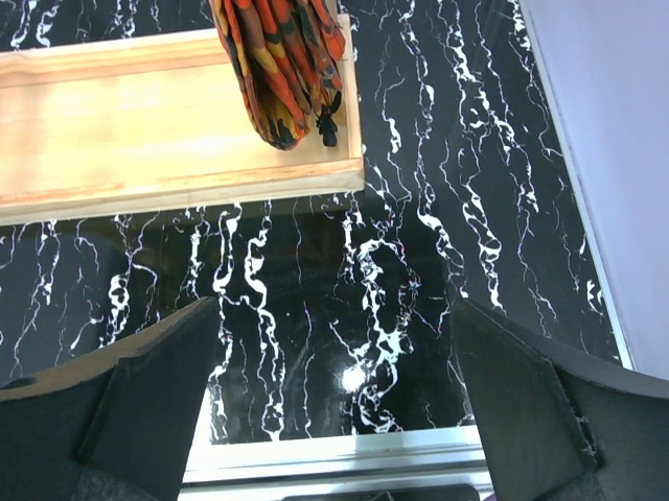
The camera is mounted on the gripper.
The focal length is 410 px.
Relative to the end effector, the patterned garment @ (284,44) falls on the left.
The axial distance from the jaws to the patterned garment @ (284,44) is 9.7 inches.
